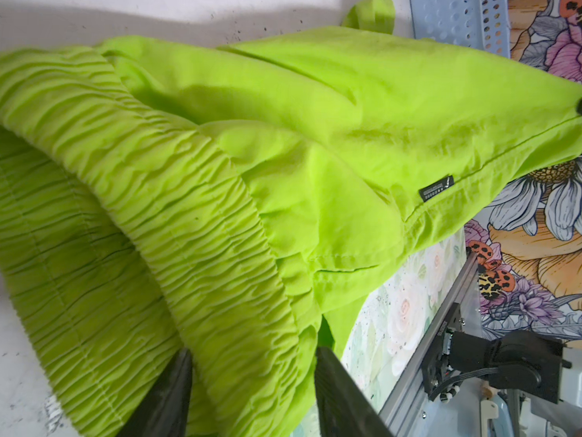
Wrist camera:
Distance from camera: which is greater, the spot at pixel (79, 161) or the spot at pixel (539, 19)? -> spot at pixel (539, 19)
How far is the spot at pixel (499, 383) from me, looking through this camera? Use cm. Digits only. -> 46.8
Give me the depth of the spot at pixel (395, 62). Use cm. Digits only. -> 22.4
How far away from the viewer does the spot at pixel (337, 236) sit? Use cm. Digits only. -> 17.7
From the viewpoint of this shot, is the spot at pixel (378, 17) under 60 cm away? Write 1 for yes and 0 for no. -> 1
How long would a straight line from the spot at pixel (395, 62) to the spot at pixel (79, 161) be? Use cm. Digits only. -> 23.3
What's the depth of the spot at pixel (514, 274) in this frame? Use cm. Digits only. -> 72.7
